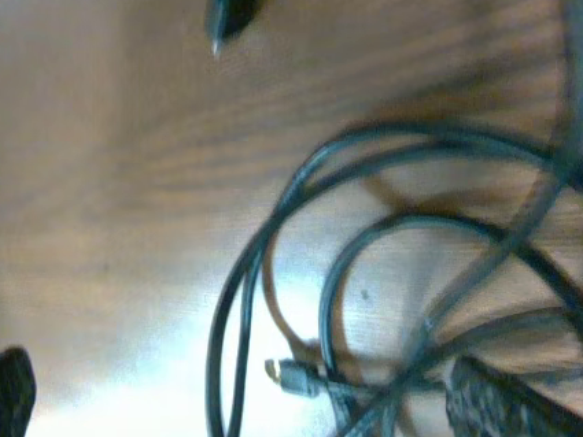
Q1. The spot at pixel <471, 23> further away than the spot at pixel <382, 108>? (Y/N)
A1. N

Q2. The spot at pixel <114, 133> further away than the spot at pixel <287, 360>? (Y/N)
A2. Y

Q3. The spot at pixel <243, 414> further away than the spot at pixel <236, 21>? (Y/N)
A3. Y

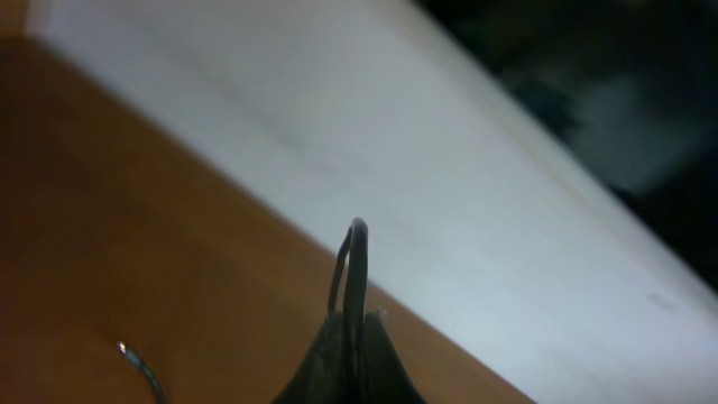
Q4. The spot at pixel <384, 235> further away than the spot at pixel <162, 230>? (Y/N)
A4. Y

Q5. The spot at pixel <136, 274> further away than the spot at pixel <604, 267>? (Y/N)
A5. N

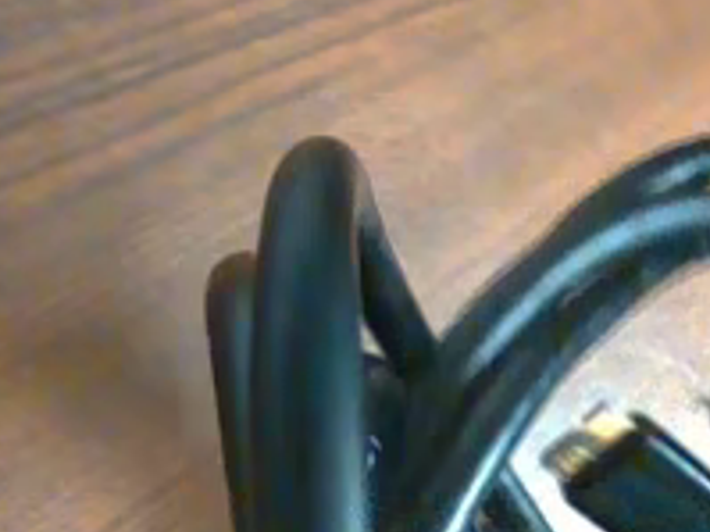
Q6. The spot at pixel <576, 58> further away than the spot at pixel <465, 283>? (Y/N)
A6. Y

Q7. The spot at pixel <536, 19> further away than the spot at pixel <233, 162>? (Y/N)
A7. Y

